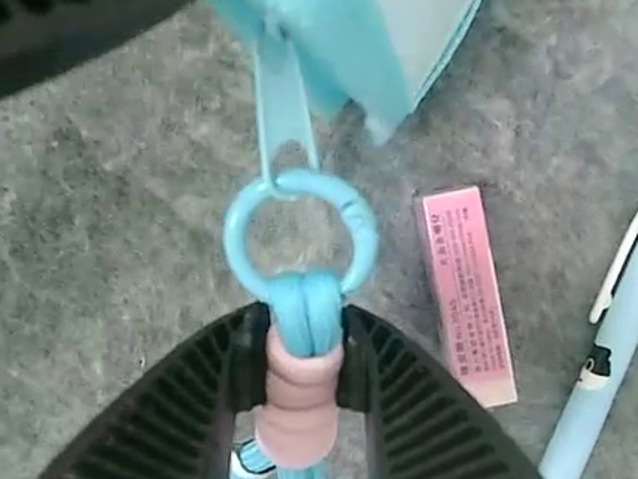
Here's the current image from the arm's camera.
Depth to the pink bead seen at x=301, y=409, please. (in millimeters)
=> 130 millimetres
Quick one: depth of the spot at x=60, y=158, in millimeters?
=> 187 millimetres
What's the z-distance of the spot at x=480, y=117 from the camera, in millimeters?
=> 186 millimetres
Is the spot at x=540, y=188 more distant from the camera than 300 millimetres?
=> No
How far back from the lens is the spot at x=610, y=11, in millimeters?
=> 184 millimetres
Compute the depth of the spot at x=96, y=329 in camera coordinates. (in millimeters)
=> 192 millimetres
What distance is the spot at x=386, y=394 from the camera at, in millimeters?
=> 109 millimetres
